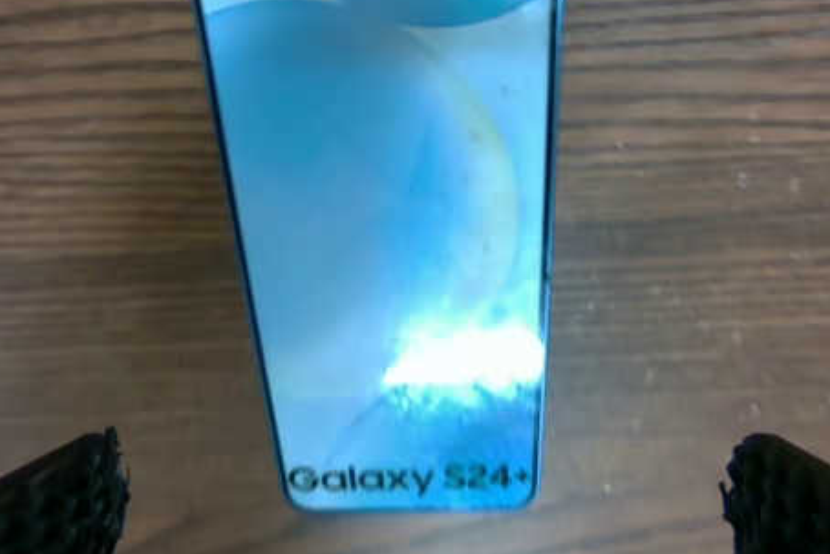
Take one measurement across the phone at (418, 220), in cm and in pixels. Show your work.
Real size ≈ 7.5 cm
Endpoints: (233, 220), (551, 220)
Size in pixels = 551 - 233 = 318 px
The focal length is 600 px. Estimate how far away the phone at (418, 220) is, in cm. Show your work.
Distance = focal length * real size / size in pixels = 600 * 7.5 / 318 = 14.2 cm
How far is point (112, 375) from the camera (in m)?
0.170
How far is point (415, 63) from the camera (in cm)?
12.4
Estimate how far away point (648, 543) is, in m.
0.192
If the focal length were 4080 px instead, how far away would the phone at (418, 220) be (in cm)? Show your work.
Distance = focal length * real size / size in pixels = 4080 * 7.5 / 318 = 96.2 cm
